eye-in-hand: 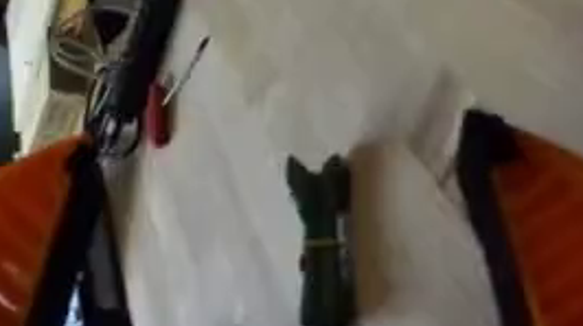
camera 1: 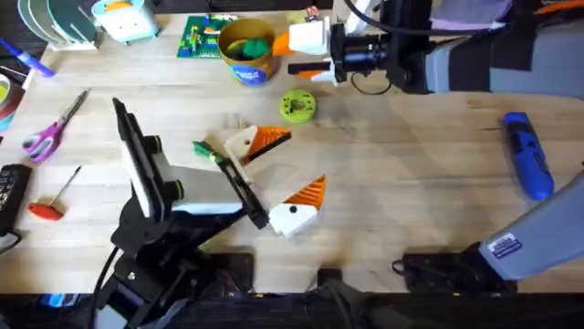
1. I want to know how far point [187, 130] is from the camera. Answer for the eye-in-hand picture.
About 736mm
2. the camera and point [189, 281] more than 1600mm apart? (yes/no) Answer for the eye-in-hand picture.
No
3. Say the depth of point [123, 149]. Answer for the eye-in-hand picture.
About 906mm
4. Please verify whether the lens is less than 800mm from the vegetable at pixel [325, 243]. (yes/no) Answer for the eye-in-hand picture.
Yes
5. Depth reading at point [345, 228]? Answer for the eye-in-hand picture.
About 463mm
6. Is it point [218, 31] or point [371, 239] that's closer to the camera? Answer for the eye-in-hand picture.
Point [371, 239]
